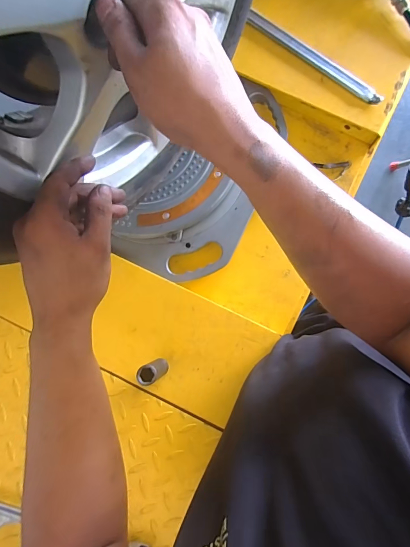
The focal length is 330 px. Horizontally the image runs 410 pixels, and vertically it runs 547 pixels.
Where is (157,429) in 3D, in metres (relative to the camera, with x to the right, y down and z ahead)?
(-0.069, 0.239, 0.507)

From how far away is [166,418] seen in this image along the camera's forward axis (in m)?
0.51

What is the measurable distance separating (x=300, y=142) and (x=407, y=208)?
35.2 centimetres

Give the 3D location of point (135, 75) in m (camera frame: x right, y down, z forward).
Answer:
(-0.044, -0.129, 0.220)

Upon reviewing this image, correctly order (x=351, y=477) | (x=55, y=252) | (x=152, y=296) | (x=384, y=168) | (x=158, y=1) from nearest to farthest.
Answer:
(x=351, y=477)
(x=158, y=1)
(x=55, y=252)
(x=152, y=296)
(x=384, y=168)

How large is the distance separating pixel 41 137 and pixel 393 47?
1.943ft

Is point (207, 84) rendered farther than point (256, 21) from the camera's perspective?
No

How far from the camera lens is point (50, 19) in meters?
0.22

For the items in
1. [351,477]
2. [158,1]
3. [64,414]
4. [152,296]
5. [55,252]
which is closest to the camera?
[351,477]

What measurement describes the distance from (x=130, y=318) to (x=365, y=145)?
1.694 feet

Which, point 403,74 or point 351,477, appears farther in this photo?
point 403,74

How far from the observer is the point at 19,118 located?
1.305 ft

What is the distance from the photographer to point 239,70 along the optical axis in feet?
1.84

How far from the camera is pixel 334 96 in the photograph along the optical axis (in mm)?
546

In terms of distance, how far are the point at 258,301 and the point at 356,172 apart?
0.971 feet

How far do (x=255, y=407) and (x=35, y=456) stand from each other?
0.683 feet

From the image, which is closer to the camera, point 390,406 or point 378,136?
point 390,406

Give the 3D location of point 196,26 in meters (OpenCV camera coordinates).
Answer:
(-0.004, -0.164, 0.220)

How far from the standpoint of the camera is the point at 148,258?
568 mm

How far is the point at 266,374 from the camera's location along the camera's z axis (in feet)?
1.30

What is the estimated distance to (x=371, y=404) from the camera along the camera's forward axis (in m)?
0.20

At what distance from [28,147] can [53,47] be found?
0.08 metres

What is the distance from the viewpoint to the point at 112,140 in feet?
1.32
